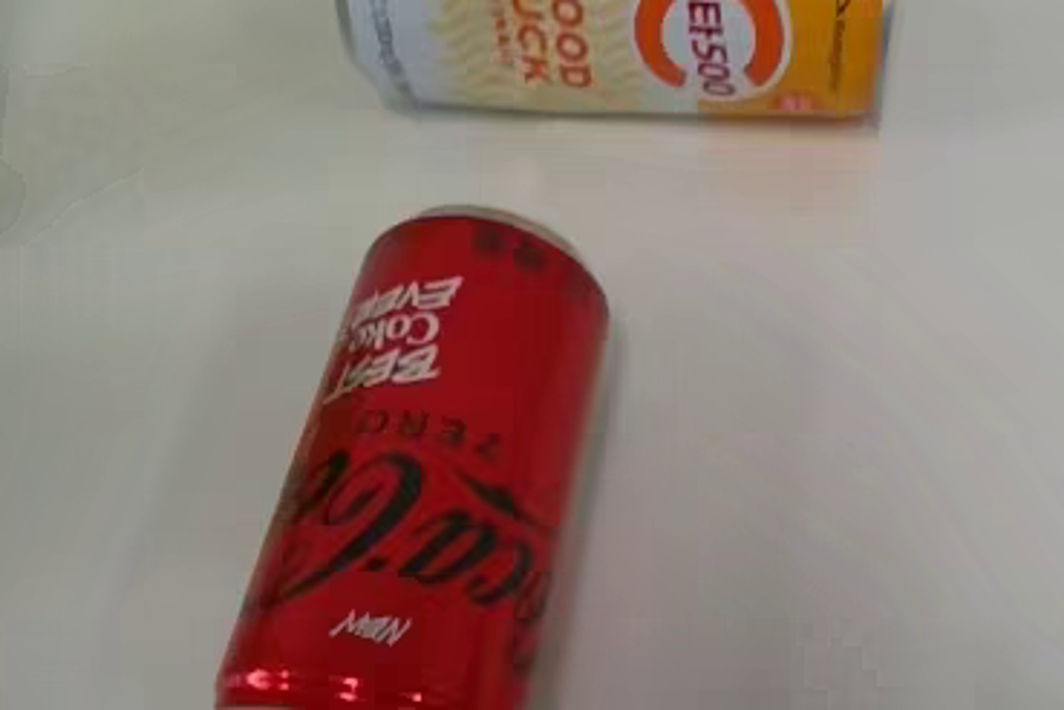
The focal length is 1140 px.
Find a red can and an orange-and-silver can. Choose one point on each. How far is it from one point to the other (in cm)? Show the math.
Red can: pixel (399, 595), depth ≈ 17.9 cm
Orange-and-silver can: pixel (710, 1), depth ≈ 25.5 cm
Difference across the image ≈ 13.4 cm
Depth difference = 25.5 − 17.9 = 7.6 cm
Distance = √(difference across the image² + depth difference²) = √(13.4² + 7.6²) = 15.4 cm
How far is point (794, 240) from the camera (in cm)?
27.4
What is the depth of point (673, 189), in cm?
28.5
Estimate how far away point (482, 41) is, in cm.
27.4
